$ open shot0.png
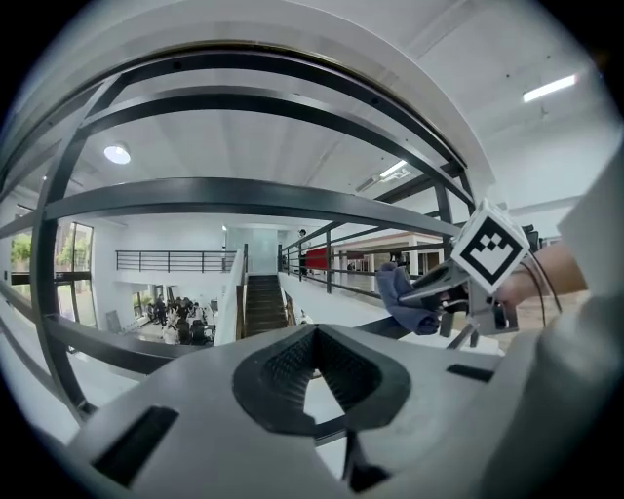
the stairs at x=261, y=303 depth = 4.71 m
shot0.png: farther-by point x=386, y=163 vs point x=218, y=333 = 2.05 m
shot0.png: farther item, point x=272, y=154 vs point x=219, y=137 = point x=272, y=154
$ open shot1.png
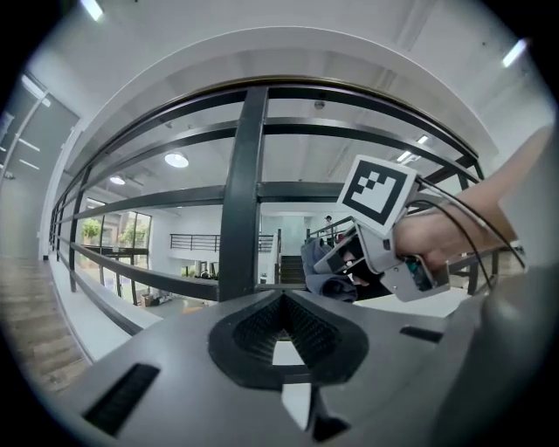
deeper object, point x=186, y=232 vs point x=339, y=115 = point x=186, y=232
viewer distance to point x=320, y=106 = 1.85 m
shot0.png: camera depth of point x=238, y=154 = 3.73 m
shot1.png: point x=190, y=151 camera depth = 3.75 m
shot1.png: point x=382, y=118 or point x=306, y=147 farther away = point x=306, y=147
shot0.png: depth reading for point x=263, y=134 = 3.13 m
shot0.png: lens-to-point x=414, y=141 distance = 2.81 m
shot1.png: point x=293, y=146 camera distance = 4.07 m
